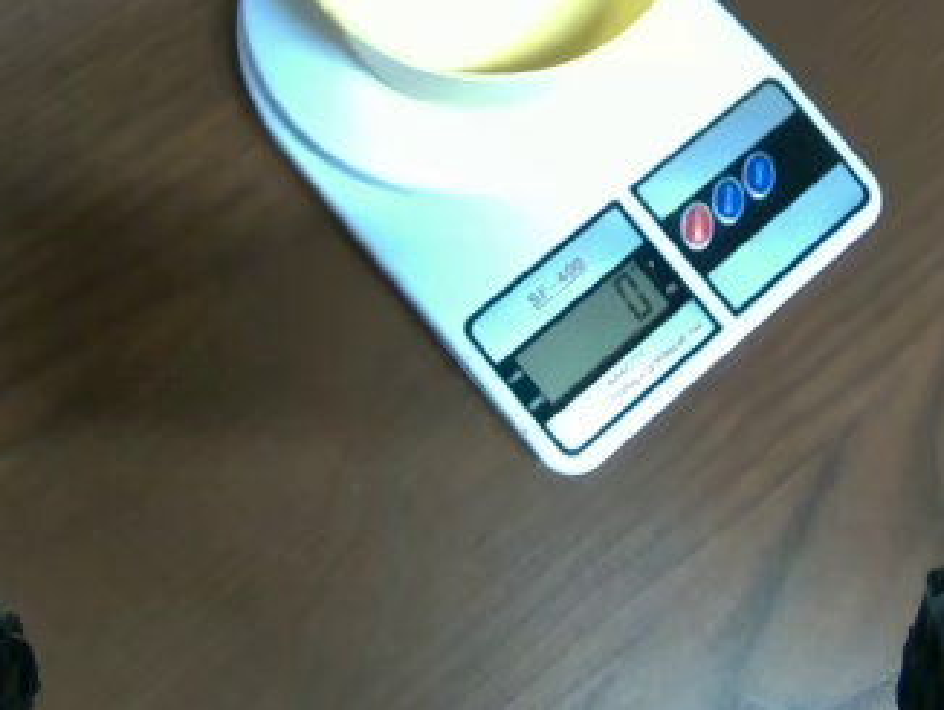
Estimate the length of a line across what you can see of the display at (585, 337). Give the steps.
Physical size ≈ 5.2 cm
Edges: (533, 382), (652, 281)
Apparent size = √((652 - 533)² + (382 - 281)²) = 156 px
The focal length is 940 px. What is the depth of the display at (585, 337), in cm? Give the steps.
Distance = focal length × physical size / apparent size = 940 × 5.2 / 156 = 31.3 cm
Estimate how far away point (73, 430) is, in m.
0.309
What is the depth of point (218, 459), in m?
0.309
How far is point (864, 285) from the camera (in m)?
0.332
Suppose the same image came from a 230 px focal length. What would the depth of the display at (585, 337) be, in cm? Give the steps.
Distance = focal length × physical size / apparent size = 230 × 5.2 / 156 = 7.7 cm
